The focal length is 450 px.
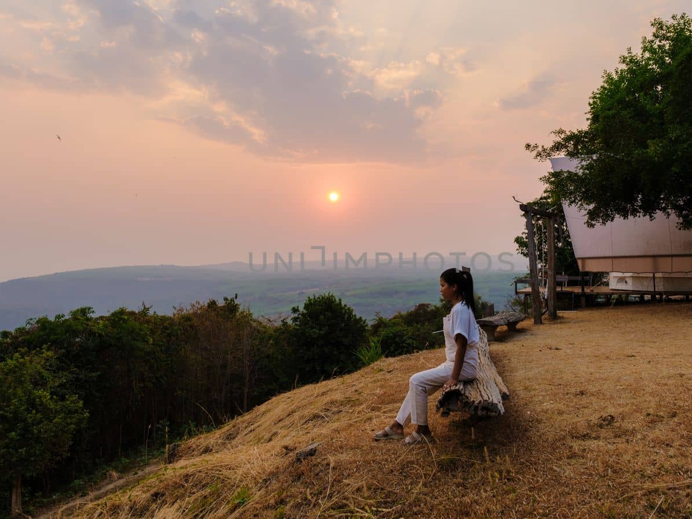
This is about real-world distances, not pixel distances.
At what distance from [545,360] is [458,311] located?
4369 mm

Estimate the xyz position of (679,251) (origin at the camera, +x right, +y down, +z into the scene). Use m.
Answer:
(13.21, -0.30, 17.04)

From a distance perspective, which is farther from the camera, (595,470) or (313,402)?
(313,402)

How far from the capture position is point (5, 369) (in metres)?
14.0

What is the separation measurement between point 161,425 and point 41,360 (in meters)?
6.42

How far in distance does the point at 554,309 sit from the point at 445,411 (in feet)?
37.7

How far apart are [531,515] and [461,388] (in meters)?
1.00

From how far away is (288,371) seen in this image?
1821 centimetres

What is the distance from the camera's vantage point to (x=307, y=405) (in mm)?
7229

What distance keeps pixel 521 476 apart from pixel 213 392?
20.0 m

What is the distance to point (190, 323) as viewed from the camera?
73.0 ft

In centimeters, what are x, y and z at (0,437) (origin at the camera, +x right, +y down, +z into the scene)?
(-965, 502, 1353)

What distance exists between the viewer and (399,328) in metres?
14.2

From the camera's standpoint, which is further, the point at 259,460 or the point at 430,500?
the point at 259,460

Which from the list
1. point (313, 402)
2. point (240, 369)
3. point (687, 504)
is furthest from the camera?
point (240, 369)

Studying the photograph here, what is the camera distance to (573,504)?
9.07 feet

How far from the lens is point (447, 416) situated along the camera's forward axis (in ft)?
14.0

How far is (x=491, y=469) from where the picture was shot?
3.28 m

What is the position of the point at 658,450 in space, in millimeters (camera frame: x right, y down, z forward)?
(2313, 1416, 3194)

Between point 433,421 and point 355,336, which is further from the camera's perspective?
point 355,336

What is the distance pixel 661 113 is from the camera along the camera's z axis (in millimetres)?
11267

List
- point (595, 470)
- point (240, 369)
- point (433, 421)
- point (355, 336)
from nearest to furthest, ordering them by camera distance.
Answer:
1. point (595, 470)
2. point (433, 421)
3. point (355, 336)
4. point (240, 369)

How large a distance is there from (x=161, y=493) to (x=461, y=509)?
9.99 ft
